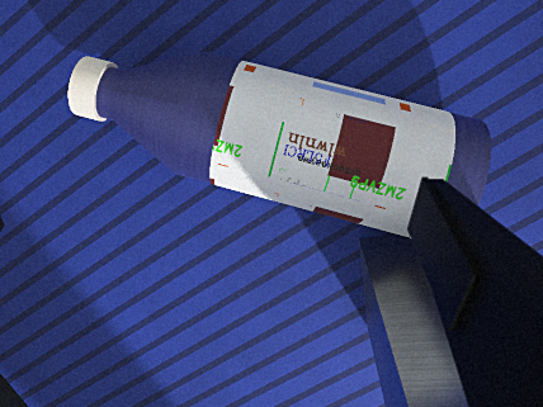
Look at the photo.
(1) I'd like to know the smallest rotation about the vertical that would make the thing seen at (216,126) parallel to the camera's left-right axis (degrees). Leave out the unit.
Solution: 14
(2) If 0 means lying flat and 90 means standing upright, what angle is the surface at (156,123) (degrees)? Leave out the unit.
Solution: 27
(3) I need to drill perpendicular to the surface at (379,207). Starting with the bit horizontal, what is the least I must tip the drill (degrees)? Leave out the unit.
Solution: 62
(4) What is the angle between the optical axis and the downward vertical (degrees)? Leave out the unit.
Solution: 17
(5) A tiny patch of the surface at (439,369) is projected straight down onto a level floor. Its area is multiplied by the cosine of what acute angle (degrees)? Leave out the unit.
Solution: 90
